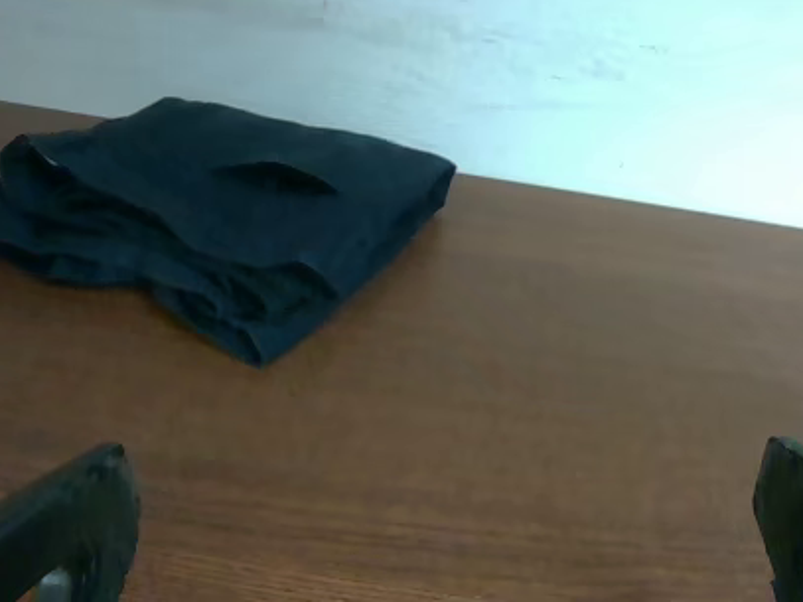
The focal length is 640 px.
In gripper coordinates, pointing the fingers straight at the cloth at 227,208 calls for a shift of 15.0 centimetres to the left and 9.1 centimetres down.
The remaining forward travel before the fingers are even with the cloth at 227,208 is 32.2 centimetres.
